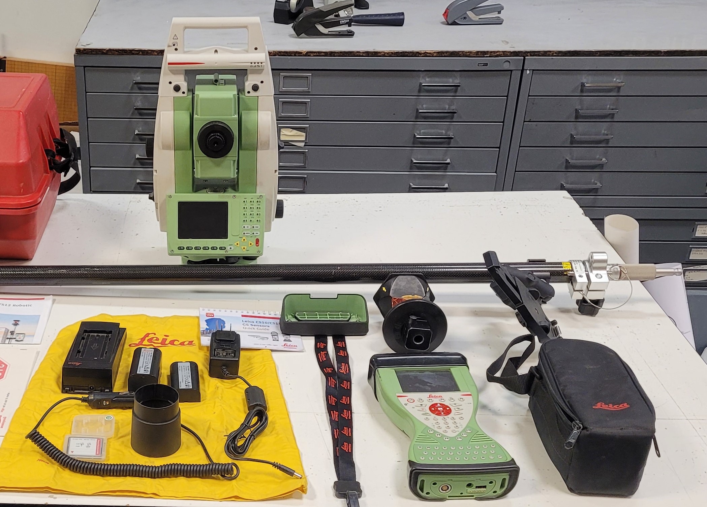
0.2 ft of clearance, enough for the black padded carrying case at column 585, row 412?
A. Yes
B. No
B. No
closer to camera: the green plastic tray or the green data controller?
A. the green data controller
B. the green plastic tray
A. the green data controller
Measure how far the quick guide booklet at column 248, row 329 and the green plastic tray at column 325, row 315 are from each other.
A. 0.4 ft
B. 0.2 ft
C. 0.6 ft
A. 0.4 ft
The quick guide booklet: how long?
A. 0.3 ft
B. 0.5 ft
B. 0.5 ft
